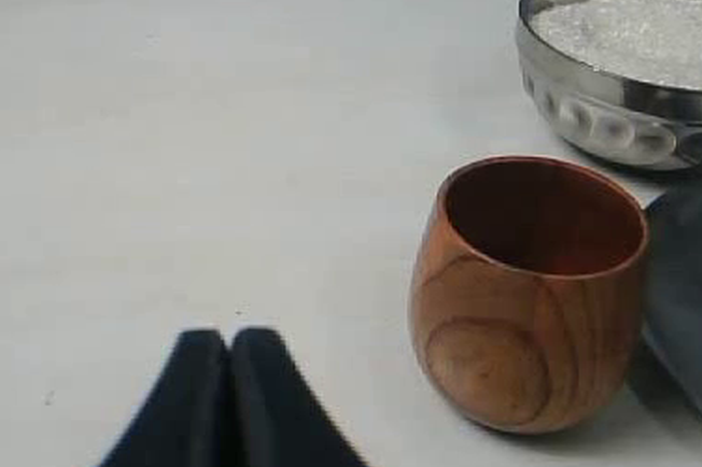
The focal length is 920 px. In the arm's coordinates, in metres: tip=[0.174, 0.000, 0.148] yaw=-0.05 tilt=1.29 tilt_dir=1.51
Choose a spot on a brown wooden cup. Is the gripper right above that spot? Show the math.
Brown wooden cup: pixel (491, 331)
Going straight down, the gripper lands: below the image
Error right in the image ≈ 0.086 m
Error up in the image ≈ 0.120 m
Image right, in the arm's axes = (cos(yaw), sin(yaw)) = (cos(-0.05), sin(-0.05)) = (0.999, -0.050)
Image up, in the arm's axes = (-sin(yaw), cos(yaw)) = (0.050, 0.999)
Move = error right × image right + error up × image up = 0.086 × (0.999, -0.050) + 0.120 × (0.050, 0.999) = (0.092, 0.116) m
New position = tip + move = (0.174, 0.000) + (0.092, 0.116) = (0.266, 0.116) m
Distance to move = √(0.092² + 0.116²) = 0.148 m
Lined up (within 0.02 m)? 0.148 ≥ 0.02, so no
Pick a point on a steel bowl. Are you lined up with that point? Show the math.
Steel bowl: pixel (633, 122)
Going straight down, the gripper lands: below the image
Error right in the image ≈ 0.184 m
Error up in the image ≈ 0.258 m
Image right, in the arm's axes = (cos(yaw), sin(yaw)) = (cos(-0.05), sin(-0.05)) = (0.999, -0.050)
Image up, in the arm's axes = (-sin(yaw), cos(yaw)) = (0.050, 0.999)
Move = error right × image right + error up × image up = 0.184 × (0.999, -0.050) + 0.258 × (0.050, 0.999) = (0.197, 0.249) m
New position = tip + move = (0.174, 0.000) + (0.197, 0.249) = (0.371, 0.249) m
Distance to move = √(0.197² + 0.249²) = 0.318 m
Lined up (within 0.02 m)? 0.318 ≥ 0.02, so no
